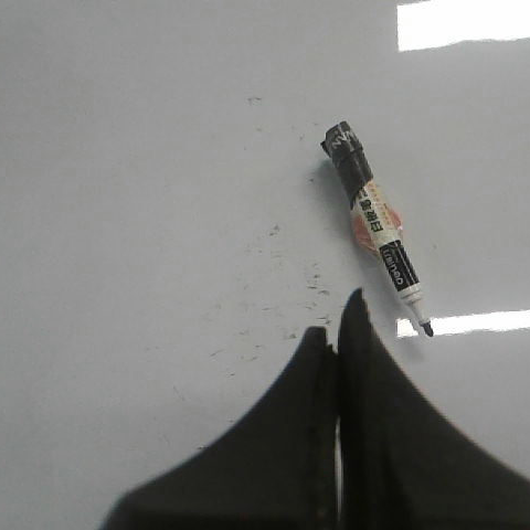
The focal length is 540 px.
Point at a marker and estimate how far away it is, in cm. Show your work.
Location: (377, 221)
Endpoints: (328, 131), (432, 333)
Apparent span = √((432 − 328)² + (333 − 131)²) = 227 px
Physical span ≈ 13.6 cm
Distance = focal length × physical span / apparent span = 540 × 13.6 / 227 = 32.4 cm
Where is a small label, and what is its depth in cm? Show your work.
Location: (401, 271)
Endpoints: (388, 244), (408, 286)
Apparent span = √((408 − 388)² + (286 − 244)²) = 47 px
Physical span ≈ 2.7 cm
Distance = focal length × physical span / apparent span = 540 × 2.7 / 47 = 31.0 cm
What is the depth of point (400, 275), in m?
0.313
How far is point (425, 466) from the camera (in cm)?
6.8
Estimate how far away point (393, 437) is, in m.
0.076
